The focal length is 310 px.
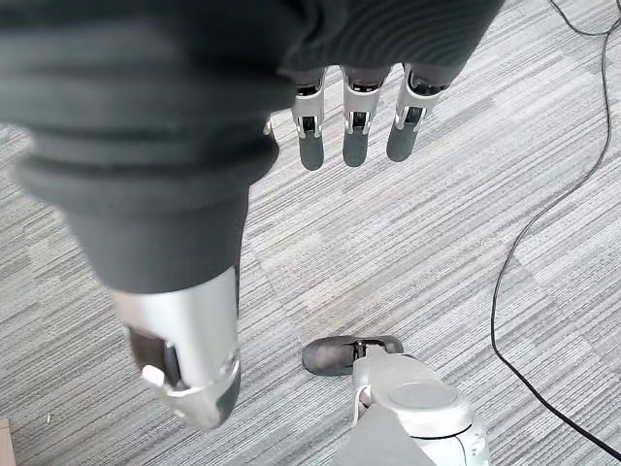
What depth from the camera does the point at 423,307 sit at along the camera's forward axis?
1.900 ft

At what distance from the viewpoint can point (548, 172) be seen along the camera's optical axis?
64.9cm

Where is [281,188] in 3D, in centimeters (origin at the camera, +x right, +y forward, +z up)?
(-3.1, 68.4, 13.2)

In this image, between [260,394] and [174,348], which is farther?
[260,394]

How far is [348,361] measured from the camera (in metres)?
0.498

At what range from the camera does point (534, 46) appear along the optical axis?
0.768 meters

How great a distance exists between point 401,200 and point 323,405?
432 millimetres

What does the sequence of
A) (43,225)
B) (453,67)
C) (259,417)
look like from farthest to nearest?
(43,225)
(259,417)
(453,67)

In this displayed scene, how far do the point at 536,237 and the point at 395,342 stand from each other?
363 millimetres

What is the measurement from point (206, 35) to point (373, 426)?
0.871ft

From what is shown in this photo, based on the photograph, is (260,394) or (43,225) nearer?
(260,394)

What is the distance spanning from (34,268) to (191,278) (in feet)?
2.618

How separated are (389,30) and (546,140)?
0.822 m

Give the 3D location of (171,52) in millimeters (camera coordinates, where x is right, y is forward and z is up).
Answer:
(-19, 47, 29)

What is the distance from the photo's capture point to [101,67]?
0.045 metres

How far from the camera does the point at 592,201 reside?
623 mm

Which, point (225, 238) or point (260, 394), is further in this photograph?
point (260, 394)

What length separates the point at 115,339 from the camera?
0.596 meters

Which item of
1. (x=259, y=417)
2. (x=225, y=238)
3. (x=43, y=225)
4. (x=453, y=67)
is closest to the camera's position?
(x=225, y=238)

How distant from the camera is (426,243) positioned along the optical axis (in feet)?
2.025

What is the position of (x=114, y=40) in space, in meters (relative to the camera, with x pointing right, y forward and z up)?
(-0.026, 0.044, 0.030)

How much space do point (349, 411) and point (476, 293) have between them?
321mm

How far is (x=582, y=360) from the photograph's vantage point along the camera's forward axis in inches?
21.23
